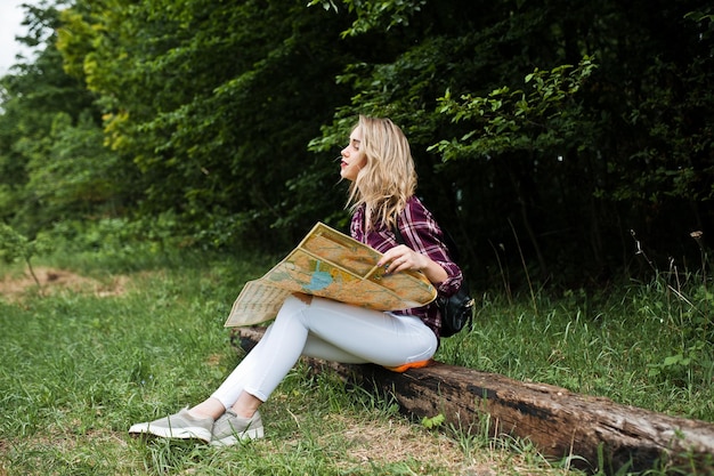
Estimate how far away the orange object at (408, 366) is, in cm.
297.5
